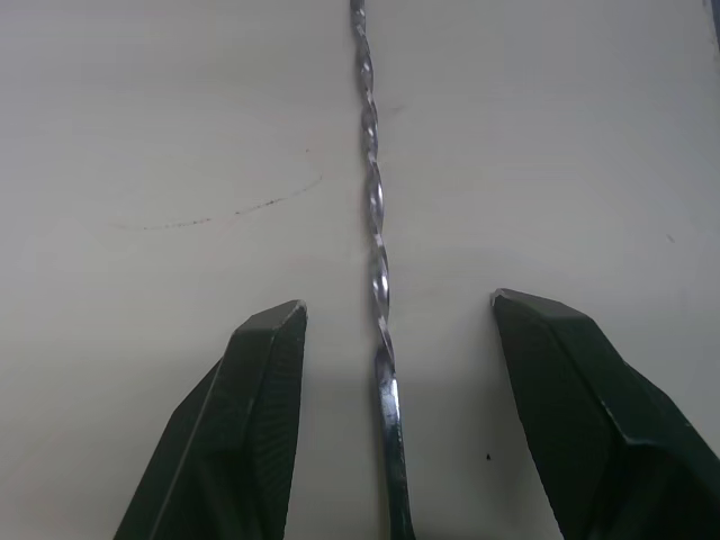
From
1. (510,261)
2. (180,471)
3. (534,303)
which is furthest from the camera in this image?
(510,261)

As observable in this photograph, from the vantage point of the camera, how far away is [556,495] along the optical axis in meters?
0.069

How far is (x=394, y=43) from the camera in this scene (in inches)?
4.80

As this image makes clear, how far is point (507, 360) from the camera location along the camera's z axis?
0.272 ft

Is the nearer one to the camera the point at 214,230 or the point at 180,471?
the point at 180,471

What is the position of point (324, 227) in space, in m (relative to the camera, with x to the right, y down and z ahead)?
(-0.009, -0.010, 0.109)

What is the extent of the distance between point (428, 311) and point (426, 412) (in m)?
0.022

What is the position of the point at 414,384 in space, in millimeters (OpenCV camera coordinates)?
(11, 24, 95)

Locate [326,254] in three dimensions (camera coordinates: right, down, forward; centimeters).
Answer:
(-0.8, -0.4, 10.7)

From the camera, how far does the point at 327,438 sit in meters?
0.092

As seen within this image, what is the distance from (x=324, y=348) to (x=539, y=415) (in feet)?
0.151

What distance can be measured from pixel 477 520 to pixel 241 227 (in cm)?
8.3

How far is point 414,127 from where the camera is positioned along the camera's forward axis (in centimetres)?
11.5

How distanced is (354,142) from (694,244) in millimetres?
84

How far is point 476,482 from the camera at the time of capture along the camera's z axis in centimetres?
8.6

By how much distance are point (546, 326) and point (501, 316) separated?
0.070 ft

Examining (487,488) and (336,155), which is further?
(336,155)

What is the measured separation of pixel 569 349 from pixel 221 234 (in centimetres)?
8.4

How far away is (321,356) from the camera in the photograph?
0.098 m

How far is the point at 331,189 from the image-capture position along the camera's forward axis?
0.112 meters

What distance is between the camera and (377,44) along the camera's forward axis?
12.2 cm

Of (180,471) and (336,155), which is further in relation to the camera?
(336,155)

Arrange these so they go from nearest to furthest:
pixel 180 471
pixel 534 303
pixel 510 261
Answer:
pixel 180 471 < pixel 534 303 < pixel 510 261
